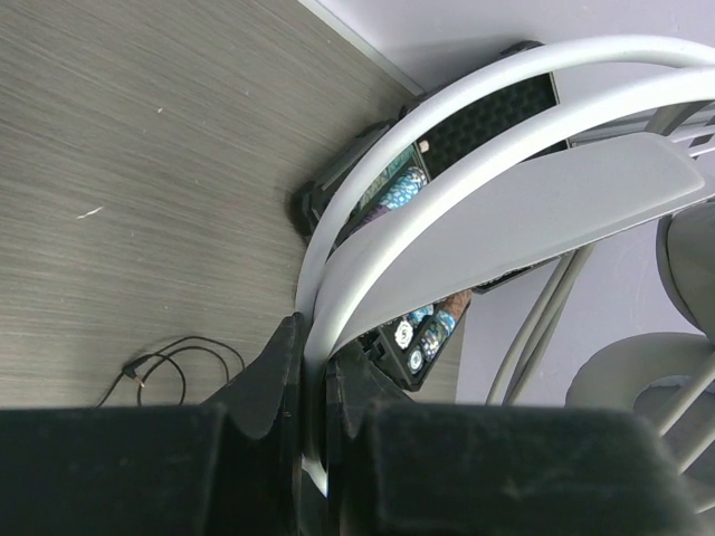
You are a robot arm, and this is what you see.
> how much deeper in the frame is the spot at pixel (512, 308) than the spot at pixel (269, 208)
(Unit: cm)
31.8 centimetres
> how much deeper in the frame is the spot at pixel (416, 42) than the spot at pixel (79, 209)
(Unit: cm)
29.1 centimetres
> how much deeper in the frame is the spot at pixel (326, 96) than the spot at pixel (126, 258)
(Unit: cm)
19.5 centimetres
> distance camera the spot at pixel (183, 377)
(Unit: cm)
47.8 centimetres
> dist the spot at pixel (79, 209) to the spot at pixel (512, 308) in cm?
71.3 centimetres
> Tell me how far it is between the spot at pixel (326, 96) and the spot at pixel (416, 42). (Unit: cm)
16.9 centimetres
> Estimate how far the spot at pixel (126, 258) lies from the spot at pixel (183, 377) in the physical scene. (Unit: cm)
13.4 centimetres
